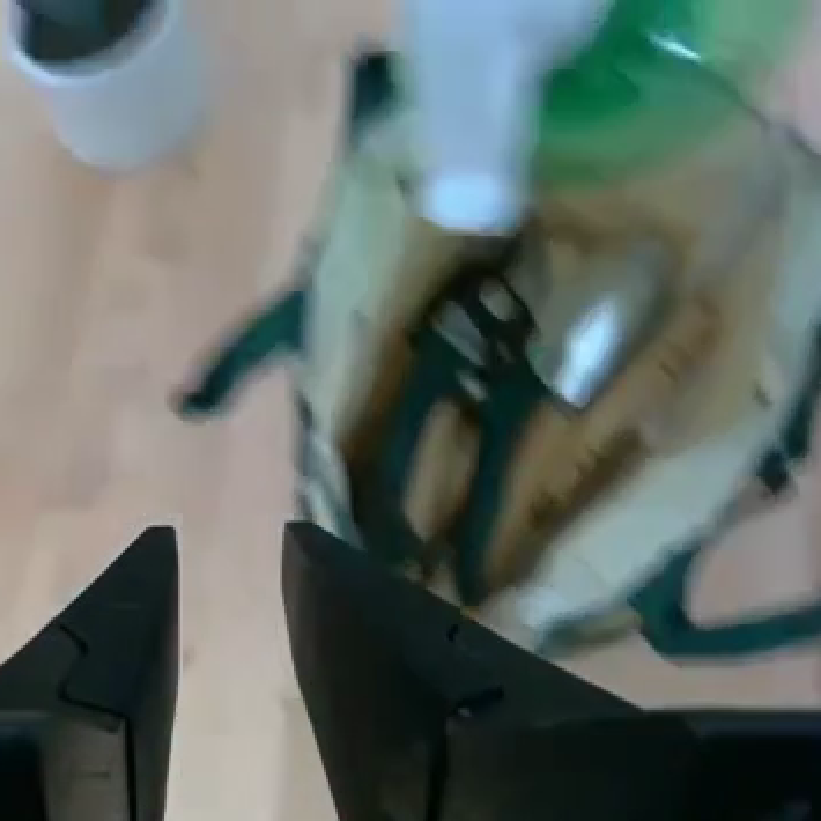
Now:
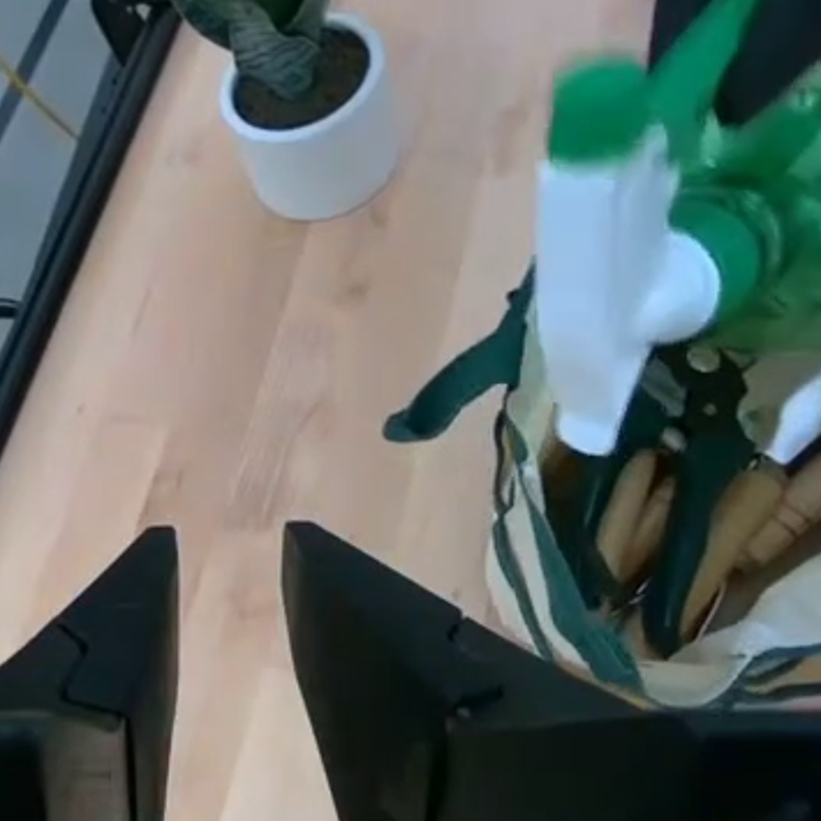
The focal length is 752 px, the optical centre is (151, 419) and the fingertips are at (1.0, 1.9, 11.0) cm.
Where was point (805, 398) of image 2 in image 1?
[588, 332]
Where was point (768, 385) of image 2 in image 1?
[553, 323]
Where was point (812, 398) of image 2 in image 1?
[596, 332]
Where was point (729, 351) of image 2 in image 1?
[521, 294]
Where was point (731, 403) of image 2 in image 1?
[520, 344]
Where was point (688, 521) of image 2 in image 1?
[484, 470]
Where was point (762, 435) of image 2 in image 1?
[547, 372]
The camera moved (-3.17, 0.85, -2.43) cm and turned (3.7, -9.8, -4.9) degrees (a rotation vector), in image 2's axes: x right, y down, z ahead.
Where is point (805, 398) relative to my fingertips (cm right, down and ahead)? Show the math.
Match in image 1: (588, 332)
Lens distortion: small, but the shift is too small to rely on once the turn is undone
Depth by eye ≈ 24.0 cm
Right of the camera ≈ 21.2 cm
Down from the camera ≈ -0.7 cm
From the fingertips = (right, down, depth) - fingertips = (21.2, -0.7, 24.0) - (1.0, 1.9, 11.0) = (20.2, -2.6, 13.0) cm
Between the fingers? no
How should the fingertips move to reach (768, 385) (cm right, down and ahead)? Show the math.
Match in image 1: (553, 323)
Lens distortion: small, but the shift is too small to rely on once the turn is undone
Depth by eye ≈ 24.0 cm
Right of the camera ≈ 20.0 cm
Down from the camera ≈ -1.1 cm
From the fingertips = (right, down, depth) - fingertips = (20.0, -1.1, 24.0) - (1.0, 1.9, 11.0) = (19.0, -3.0, 13.0) cm
Between the fingers? no
